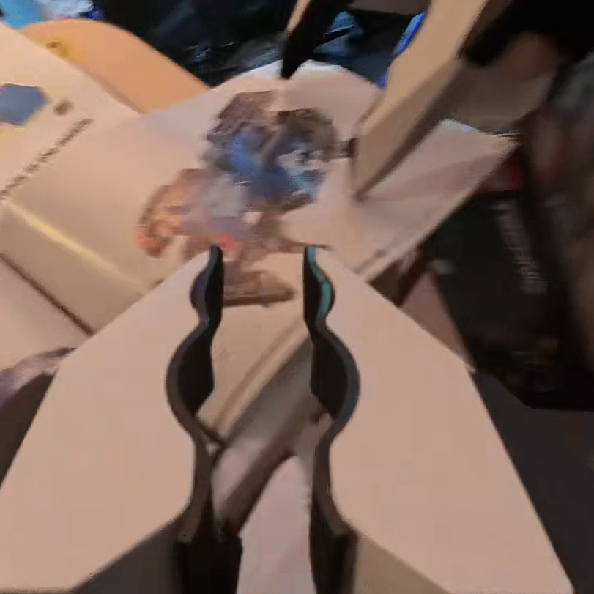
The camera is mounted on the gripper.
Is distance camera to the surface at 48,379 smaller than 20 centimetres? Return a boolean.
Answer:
true
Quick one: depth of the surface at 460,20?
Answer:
18.4 centimetres
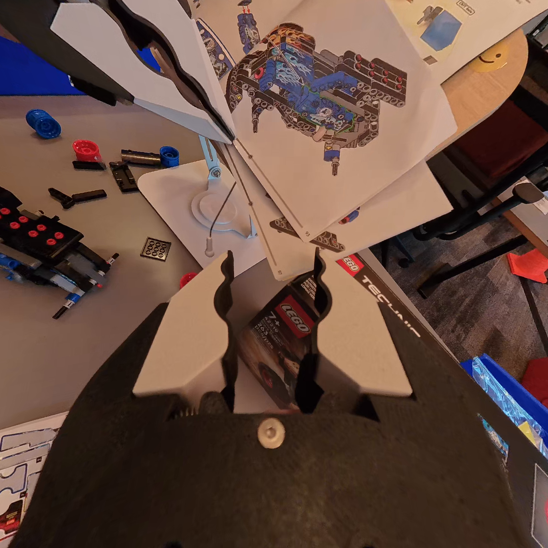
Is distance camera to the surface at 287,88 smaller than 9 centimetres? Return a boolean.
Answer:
false
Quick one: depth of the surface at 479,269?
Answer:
211.8 centimetres
